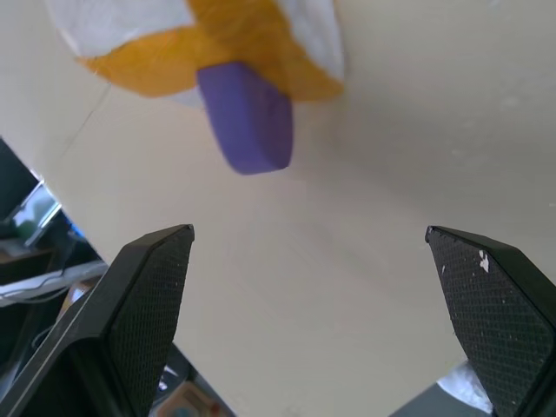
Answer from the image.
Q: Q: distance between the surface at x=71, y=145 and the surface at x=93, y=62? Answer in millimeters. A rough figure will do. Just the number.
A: 253
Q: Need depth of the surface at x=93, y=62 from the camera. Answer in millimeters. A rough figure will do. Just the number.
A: 166
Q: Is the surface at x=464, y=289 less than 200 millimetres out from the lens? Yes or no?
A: yes
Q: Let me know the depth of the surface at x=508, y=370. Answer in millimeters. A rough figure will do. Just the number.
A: 68
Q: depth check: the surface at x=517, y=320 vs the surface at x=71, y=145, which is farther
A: surface at x=71, y=145
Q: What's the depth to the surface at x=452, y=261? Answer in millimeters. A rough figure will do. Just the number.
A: 90
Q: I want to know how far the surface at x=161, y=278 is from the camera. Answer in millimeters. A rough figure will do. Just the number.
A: 78
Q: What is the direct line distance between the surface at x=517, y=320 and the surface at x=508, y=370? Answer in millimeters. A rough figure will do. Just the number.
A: 12
